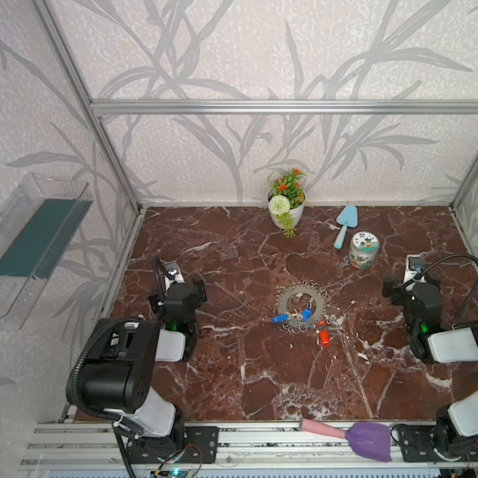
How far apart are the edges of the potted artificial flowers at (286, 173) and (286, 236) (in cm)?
20.5
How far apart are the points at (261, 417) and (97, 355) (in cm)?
46.0
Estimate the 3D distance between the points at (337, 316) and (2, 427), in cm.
79.6
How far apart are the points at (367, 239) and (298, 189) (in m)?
0.270
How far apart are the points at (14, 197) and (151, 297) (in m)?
0.361
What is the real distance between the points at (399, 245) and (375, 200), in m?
0.236
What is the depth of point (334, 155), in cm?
113.4
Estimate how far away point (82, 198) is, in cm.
76.2
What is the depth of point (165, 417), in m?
0.625
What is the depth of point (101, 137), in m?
1.019
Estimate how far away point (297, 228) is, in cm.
117.1
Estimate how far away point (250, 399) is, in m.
0.819
